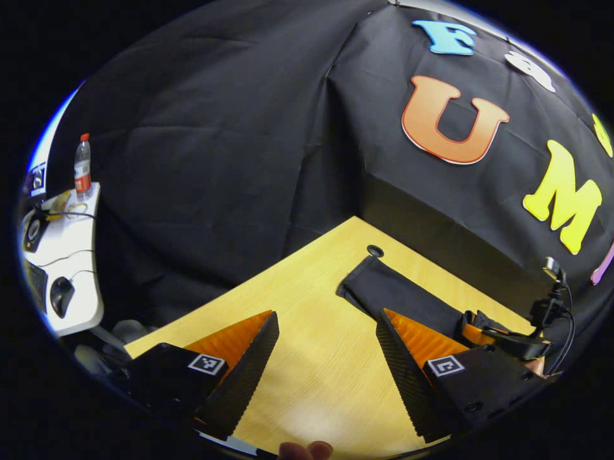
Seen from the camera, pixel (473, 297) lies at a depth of 0.484 m.
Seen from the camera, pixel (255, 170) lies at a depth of 0.659 m.
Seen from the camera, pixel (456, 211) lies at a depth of 0.469 m.
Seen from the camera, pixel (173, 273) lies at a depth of 0.743 m.
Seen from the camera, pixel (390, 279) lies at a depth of 0.479 m.
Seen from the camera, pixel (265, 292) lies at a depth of 0.370 m.
